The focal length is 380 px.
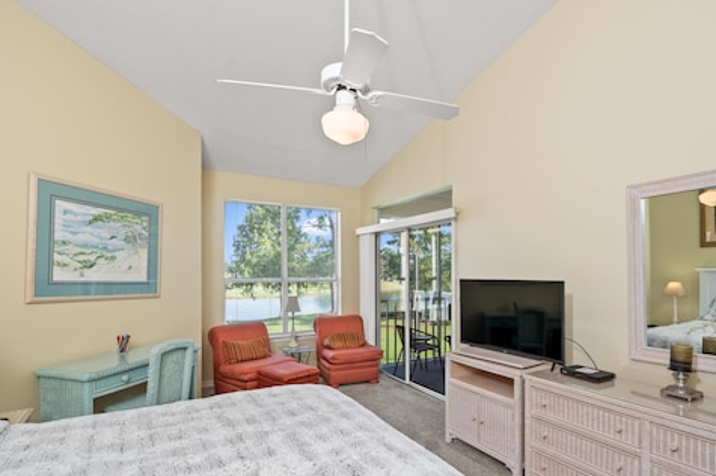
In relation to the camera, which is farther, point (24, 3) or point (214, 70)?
point (214, 70)

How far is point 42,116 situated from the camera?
274 centimetres

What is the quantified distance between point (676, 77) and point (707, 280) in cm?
123

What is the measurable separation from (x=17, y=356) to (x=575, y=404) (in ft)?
11.5

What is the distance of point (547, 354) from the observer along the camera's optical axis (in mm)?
2598

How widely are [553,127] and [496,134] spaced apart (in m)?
0.59

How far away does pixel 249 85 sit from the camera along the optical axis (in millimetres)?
1857

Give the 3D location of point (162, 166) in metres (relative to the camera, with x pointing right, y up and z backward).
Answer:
(-1.85, 0.67, -3.77)

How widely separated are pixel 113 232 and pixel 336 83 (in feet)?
8.09

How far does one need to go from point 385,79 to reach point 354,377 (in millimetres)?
3361

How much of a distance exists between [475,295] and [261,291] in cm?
311

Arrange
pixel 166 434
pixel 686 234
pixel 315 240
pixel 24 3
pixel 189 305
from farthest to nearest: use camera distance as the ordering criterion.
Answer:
1. pixel 315 240
2. pixel 189 305
3. pixel 24 3
4. pixel 686 234
5. pixel 166 434

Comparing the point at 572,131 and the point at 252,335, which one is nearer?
the point at 572,131

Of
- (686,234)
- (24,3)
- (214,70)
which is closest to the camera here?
(686,234)

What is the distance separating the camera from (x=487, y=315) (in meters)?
3.09

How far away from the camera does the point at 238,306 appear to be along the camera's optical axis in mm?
5122

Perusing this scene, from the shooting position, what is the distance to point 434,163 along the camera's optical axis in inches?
171

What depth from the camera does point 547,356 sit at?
2.60 meters

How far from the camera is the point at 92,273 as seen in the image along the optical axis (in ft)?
10.0

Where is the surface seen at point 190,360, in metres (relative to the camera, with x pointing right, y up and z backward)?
(-1.16, -0.87, -2.69)

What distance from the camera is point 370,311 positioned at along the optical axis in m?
5.44

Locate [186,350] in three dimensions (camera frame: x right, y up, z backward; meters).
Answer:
(-1.20, -0.80, -2.71)

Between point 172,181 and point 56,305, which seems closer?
point 56,305
